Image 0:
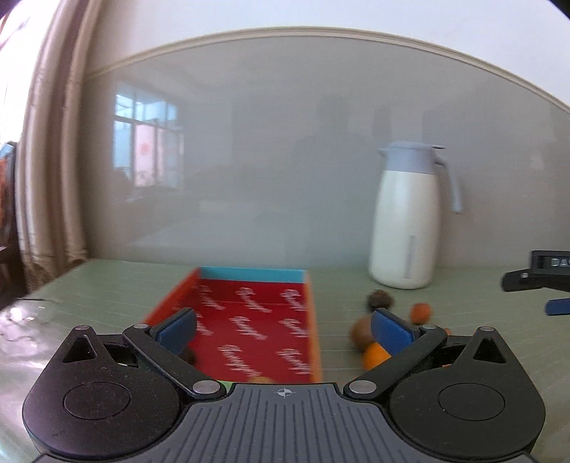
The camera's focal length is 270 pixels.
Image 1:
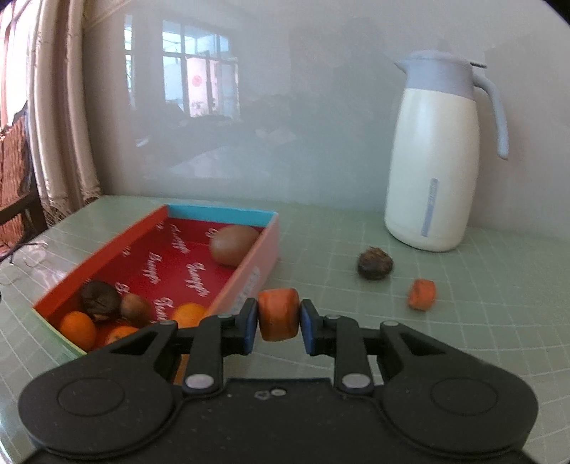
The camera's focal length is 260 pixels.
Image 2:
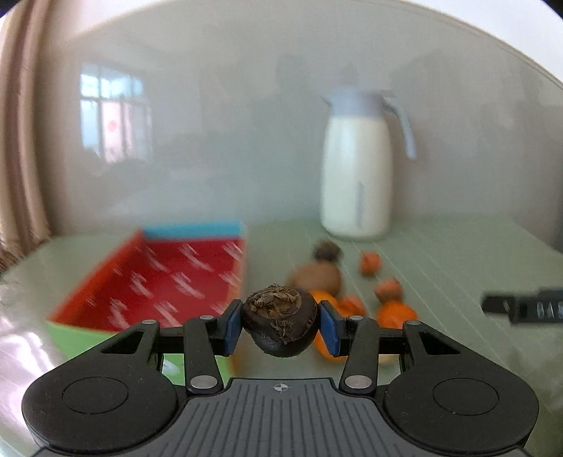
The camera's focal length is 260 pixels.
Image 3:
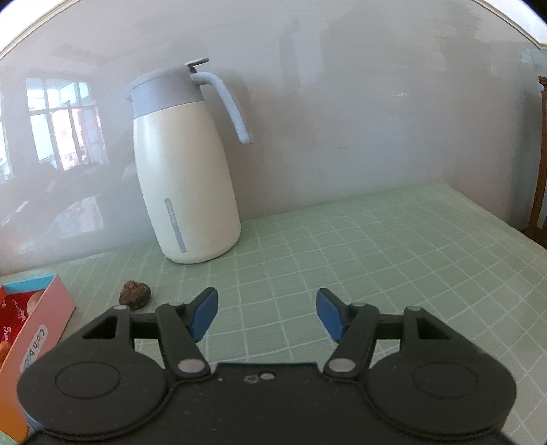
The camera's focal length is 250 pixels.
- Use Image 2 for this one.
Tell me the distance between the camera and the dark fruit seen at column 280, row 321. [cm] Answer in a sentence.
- The distance between the lens and the dark fruit seen at column 280, row 321 is 11.5 cm.
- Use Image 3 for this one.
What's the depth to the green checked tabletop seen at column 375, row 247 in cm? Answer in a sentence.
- Along the camera's viewing axis, the green checked tabletop seen at column 375, row 247 is 32.0 cm out.
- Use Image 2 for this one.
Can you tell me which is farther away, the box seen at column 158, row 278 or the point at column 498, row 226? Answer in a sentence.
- Checking the box seen at column 158, row 278 against the point at column 498, row 226, the farther from the camera turns out to be the point at column 498, row 226.
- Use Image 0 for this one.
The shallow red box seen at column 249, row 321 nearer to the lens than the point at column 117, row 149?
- yes
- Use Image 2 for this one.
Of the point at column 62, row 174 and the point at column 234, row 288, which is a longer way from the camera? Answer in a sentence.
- As for the point at column 62, row 174 and the point at column 234, row 288, the farther away is the point at column 62, row 174.
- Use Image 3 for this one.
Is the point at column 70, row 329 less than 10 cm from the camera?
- no
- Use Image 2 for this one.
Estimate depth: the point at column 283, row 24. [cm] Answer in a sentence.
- In camera coordinates, the point at column 283, row 24 has a depth of 41.1 cm.
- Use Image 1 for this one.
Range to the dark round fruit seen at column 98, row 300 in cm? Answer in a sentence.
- From where the picture was taken, the dark round fruit seen at column 98, row 300 is about 21.7 cm away.
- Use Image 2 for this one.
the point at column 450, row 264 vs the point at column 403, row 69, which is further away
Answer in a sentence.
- For the point at column 450, row 264 versus the point at column 403, row 69, the deeper object is the point at column 403, row 69.
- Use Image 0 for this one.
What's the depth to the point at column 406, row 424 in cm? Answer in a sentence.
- The camera is separated from the point at column 406, row 424 by 4.5 cm.
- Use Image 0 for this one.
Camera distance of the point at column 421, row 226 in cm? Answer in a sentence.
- The estimated depth of the point at column 421, row 226 from the camera is 42.2 cm.
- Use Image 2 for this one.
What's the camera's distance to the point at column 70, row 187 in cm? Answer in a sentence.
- The point at column 70, row 187 lies at roughly 51.7 cm from the camera.
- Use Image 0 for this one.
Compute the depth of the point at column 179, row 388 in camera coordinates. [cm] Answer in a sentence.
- Seen from the camera, the point at column 179, row 388 lies at a depth of 6.1 cm.
